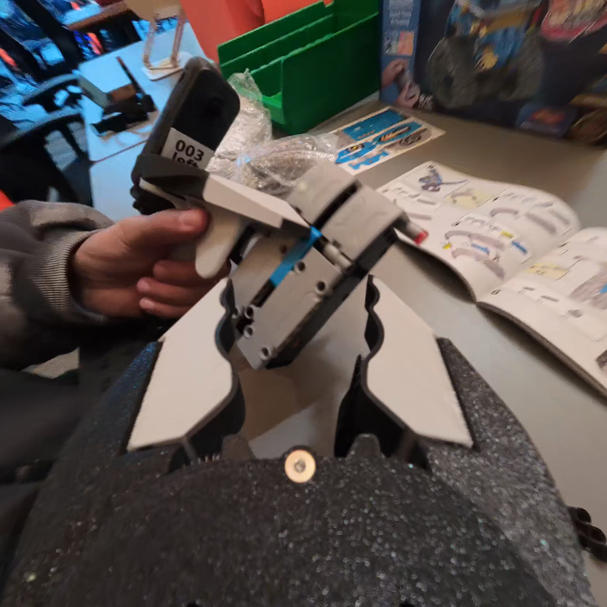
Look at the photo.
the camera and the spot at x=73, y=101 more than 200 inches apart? Nope.
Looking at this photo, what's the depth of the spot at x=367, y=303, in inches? Approx. 5.4 inches.
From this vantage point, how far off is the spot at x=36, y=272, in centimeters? Approx. 19.9 centimeters.
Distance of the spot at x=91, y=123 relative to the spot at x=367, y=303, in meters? Approx. 0.794 meters.
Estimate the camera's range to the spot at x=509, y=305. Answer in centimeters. Approx. 19.8 centimeters.
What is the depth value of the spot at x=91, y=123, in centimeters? Approx. 58.0 centimeters.
